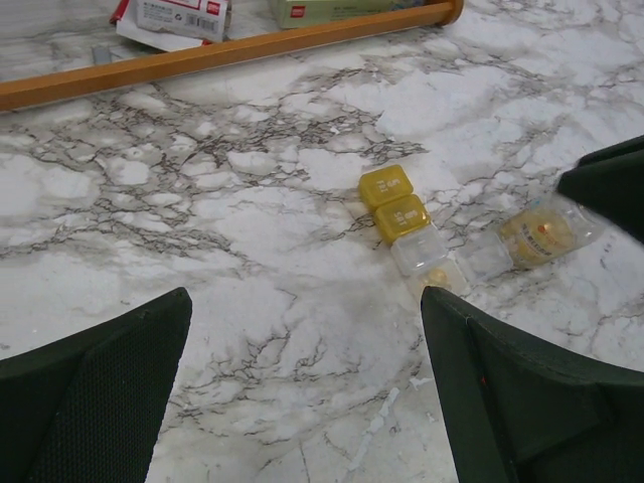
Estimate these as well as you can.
[request] Align with the yellow box @ (385, 185): left or right? Reply in plain English.
[reply] The yellow box @ (385, 185) lies to the gripper's right.
[request] Along the gripper's forward direction, how far do the fingertips have left to the yellow box @ (385, 185)? Reply in plain English.
[reply] Along where the gripper points, the separation between its tips and the yellow box @ (385, 185) is 15.8 cm.
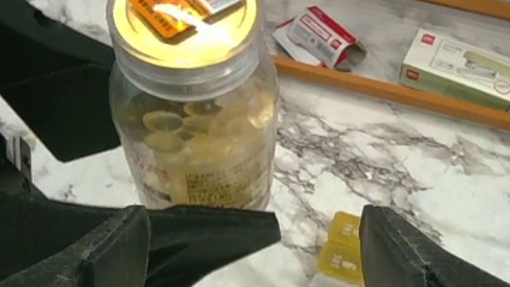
[request] Align with the jar: left or right? Reply in plain English.
[reply] The jar lies to the gripper's left.
[request] Along the gripper's forward direction, how far do the fingertips have left to the round gold-topped cap? Reply in plain English.
[reply] Along where the gripper points, the separation between its tips and the round gold-topped cap is 2.5 cm.
